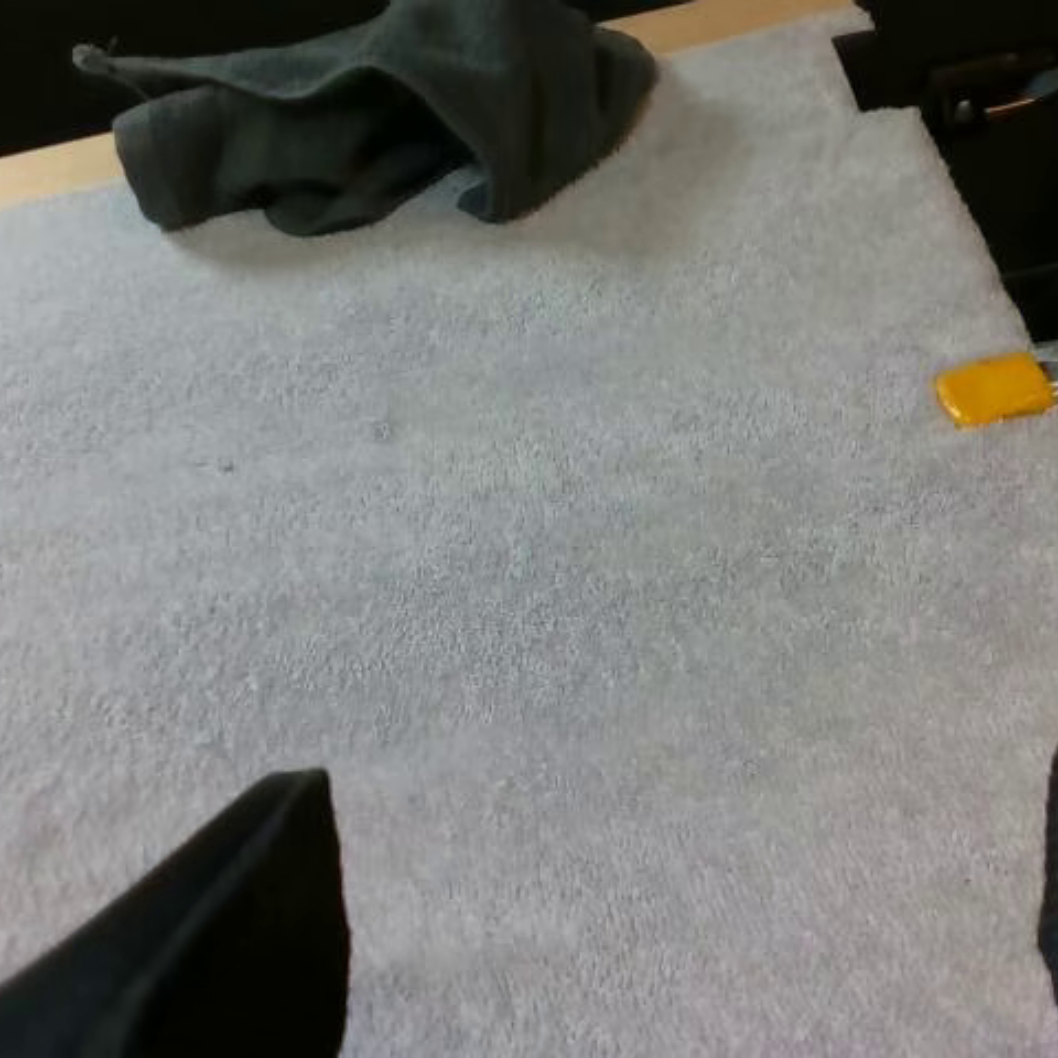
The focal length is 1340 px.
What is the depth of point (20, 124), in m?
0.741
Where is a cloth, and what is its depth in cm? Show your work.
Pixel: (325, 131)
Endpoints: (115, 136), (644, 95)
Size in the image = √((644 - 115)² + (136 - 95)²) = 531 px
Actual size ≈ 23.8 cm
Depth = focal length · actual size / size in the image = 1340 · 23.8 / 531 = 60.1 cm
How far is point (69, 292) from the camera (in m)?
0.621
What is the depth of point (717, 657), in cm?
41.4
